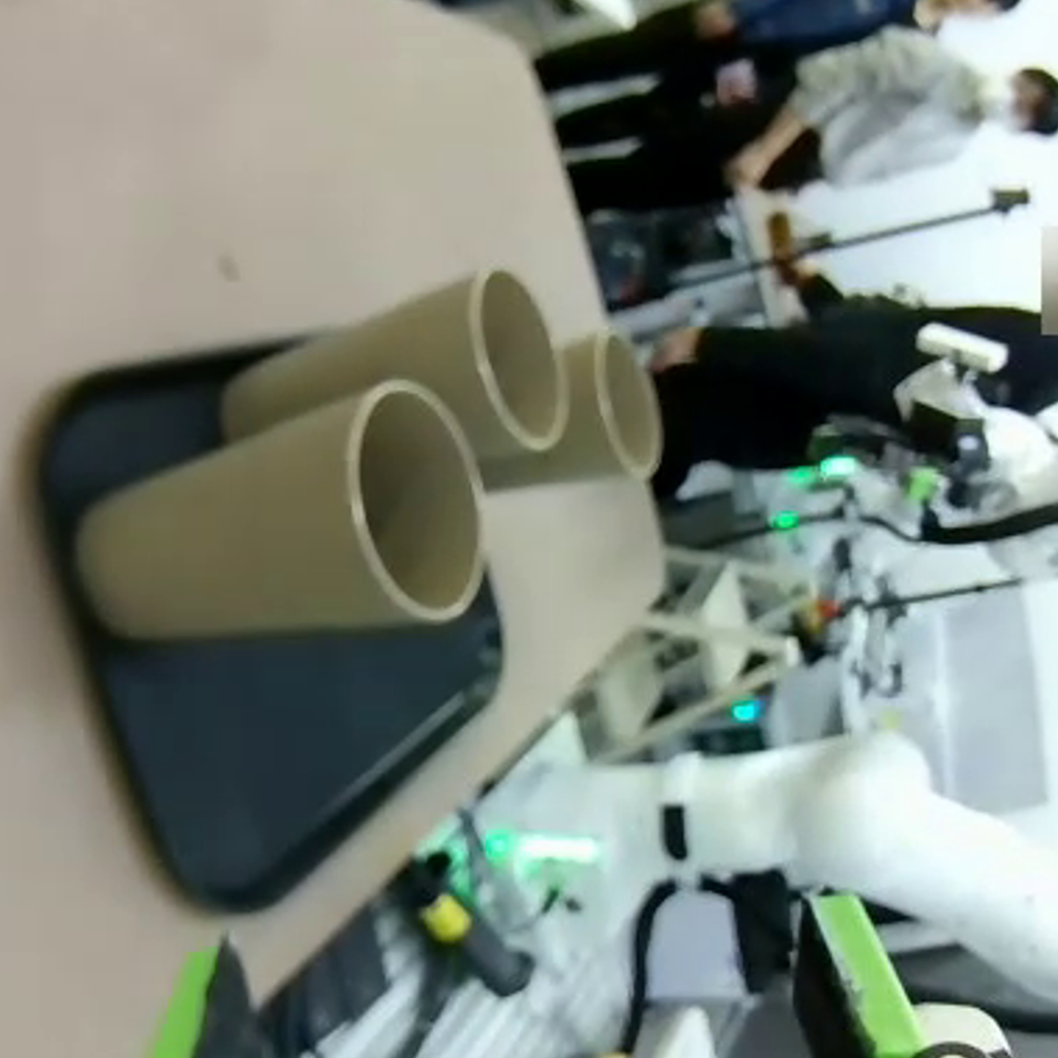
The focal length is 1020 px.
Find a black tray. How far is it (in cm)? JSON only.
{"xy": [258, 746], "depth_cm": 49.6}
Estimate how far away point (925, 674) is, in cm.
267.9
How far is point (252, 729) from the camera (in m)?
0.495
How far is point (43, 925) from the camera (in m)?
0.372
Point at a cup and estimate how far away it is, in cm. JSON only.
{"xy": [333, 520], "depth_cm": 33.1}
